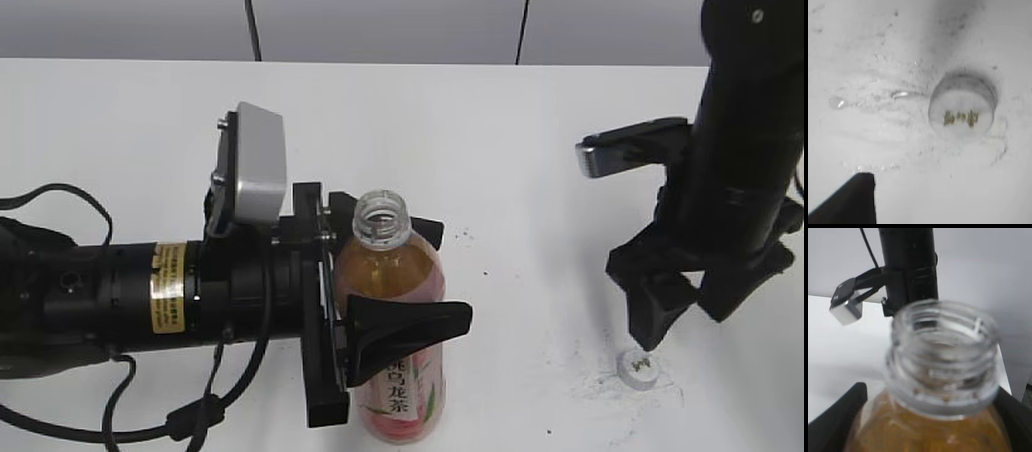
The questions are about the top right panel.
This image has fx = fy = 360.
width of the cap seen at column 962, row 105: 2.9 cm.
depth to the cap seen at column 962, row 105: 15.6 cm.
